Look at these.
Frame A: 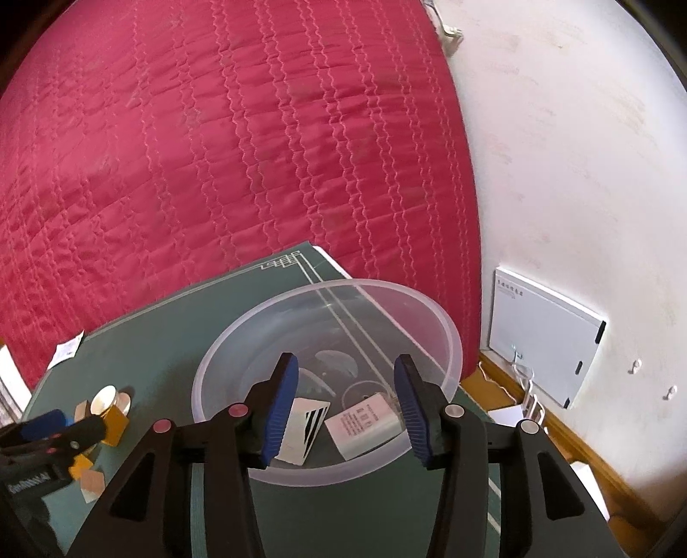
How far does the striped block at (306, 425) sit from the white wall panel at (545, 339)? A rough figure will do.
approximately 743 millimetres
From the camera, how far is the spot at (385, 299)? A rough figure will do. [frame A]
approximately 282 millimetres
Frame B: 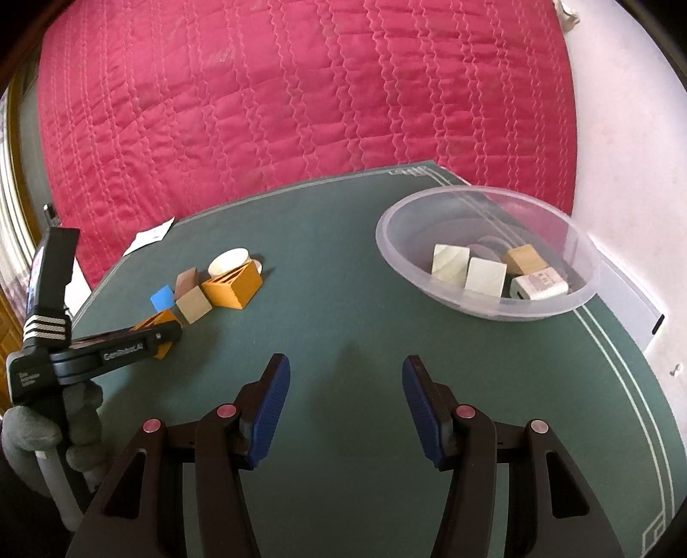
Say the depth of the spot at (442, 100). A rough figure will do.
approximately 443 millimetres
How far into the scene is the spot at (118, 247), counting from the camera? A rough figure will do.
approximately 581 millimetres
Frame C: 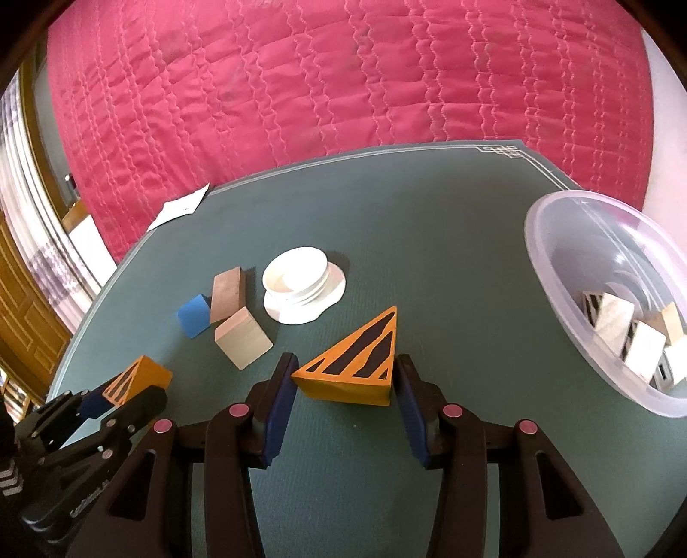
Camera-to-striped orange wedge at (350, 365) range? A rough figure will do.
approximately 104 millimetres
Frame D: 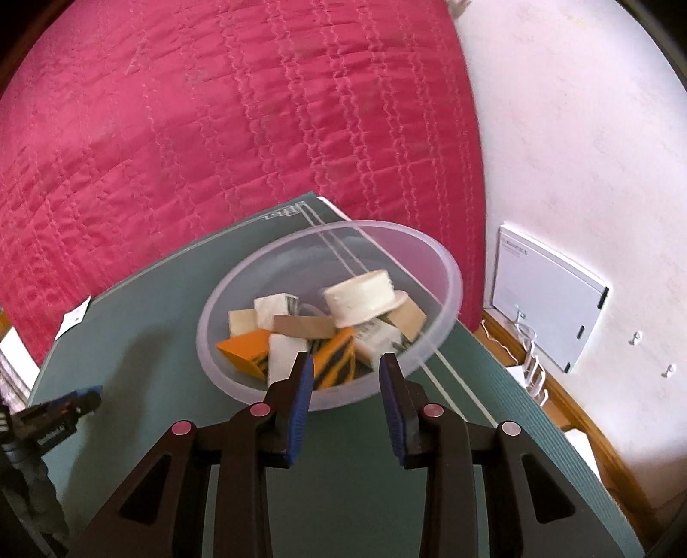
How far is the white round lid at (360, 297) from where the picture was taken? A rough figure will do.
approximately 172 millimetres
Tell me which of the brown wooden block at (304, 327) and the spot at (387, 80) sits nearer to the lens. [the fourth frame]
the brown wooden block at (304, 327)
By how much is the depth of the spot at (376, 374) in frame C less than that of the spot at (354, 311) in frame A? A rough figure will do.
199 millimetres
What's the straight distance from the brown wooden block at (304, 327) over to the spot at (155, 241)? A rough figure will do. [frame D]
approximately 524 millimetres
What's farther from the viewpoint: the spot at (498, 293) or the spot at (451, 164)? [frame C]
the spot at (451, 164)
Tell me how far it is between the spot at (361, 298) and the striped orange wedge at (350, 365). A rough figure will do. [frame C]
approximately 87 millimetres
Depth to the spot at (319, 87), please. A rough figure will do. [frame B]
approximately 428 millimetres
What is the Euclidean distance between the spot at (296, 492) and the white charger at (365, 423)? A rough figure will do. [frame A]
approximately 68 millimetres
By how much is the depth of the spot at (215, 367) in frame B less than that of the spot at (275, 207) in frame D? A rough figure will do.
347 millimetres
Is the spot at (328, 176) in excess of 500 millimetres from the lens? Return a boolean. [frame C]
false
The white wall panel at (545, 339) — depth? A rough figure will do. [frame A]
approximately 593 millimetres
